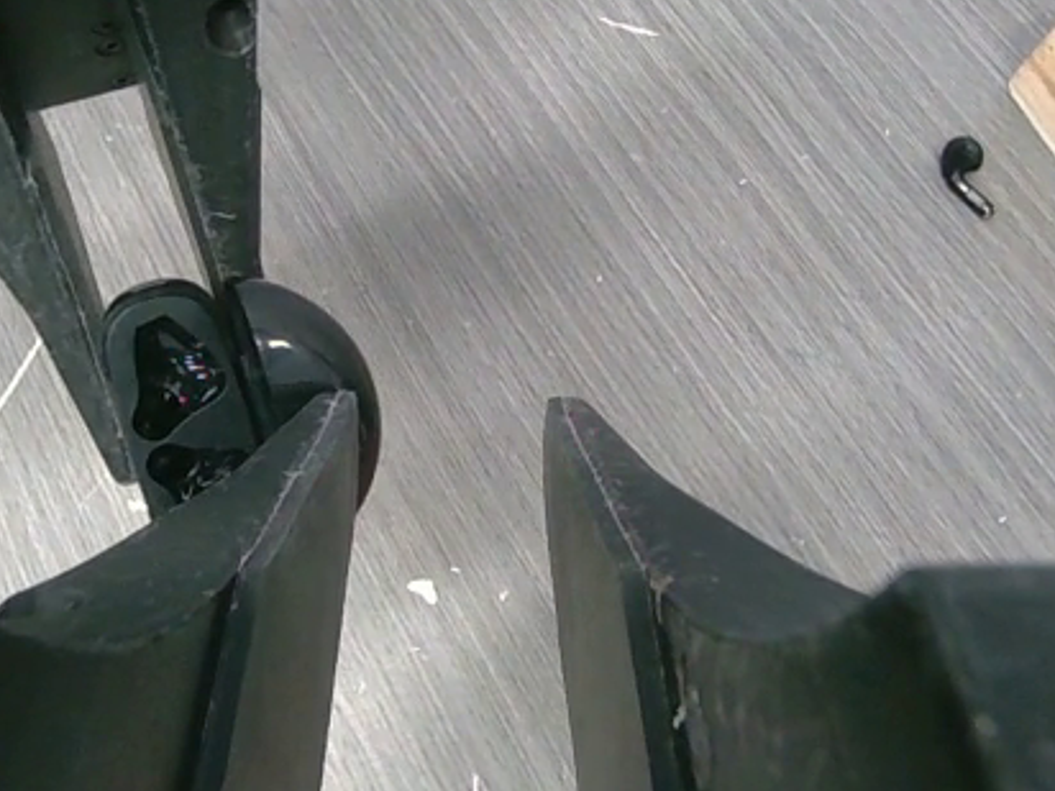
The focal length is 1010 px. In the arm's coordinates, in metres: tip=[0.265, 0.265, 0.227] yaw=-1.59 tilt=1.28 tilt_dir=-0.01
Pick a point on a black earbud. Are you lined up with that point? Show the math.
Black earbud: at (964, 154)
Spot straight below the gripper: (461, 590)
Gap right in the picture: about 0.191 m
Gap up in the picture: about 0.157 m
Picture right, in the arm's axes = (cos(yaw), sin(yaw)) = (cos(-1.59), sin(-1.59)) = (-0.019, -1.000)
Picture up, in the arm's axes = (-sin(yaw), cos(yaw)) = (1.000, -0.019)
Move = gap right * picture right + gap up * picture up = 0.191 * (-0.019, -1.000) + 0.157 * (1.000, -0.019) = (0.153, -0.194) m
Target = tip + move = (0.265, 0.265) + (0.153, -0.194) = (0.418, 0.071) m
Length of the move = sqrt(0.153^2 + (-0.194)^2) = 0.247 m
Lined up (within 0.02 m)? 0.247 >= 0.02, so no
